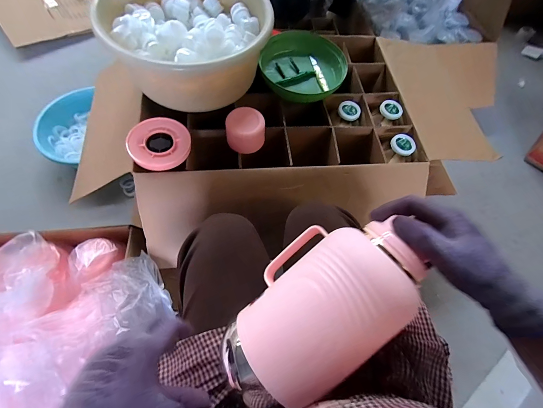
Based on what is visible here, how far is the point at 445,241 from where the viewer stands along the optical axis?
10.14 inches

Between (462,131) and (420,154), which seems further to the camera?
(462,131)

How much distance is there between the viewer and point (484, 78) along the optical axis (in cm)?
107.3

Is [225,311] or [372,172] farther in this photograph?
[372,172]

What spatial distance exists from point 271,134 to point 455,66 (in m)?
1.064

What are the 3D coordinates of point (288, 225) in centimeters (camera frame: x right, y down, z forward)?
(3.2, 4.1, 49.7)

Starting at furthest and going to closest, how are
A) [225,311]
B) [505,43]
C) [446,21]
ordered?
[505,43] > [446,21] > [225,311]

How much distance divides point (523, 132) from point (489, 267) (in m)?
1.164

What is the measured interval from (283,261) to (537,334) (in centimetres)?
26.3

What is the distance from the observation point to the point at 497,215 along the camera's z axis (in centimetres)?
109.9

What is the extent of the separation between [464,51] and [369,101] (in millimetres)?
766

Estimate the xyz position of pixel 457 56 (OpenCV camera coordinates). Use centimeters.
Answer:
(80.1, -63.6, 113.9)

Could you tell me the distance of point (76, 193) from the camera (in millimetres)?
616

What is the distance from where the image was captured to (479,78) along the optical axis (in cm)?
109.3

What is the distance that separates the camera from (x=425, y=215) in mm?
283

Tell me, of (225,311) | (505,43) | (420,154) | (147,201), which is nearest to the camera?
(225,311)

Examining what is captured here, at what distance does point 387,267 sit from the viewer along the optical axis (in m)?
0.258

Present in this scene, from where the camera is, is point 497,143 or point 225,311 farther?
point 497,143

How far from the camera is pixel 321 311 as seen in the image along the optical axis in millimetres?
265

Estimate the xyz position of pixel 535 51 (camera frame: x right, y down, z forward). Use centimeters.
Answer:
(128.5, -73.9, 128.5)

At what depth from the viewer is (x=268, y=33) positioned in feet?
1.811

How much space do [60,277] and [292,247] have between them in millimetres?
556

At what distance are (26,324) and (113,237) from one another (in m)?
0.209
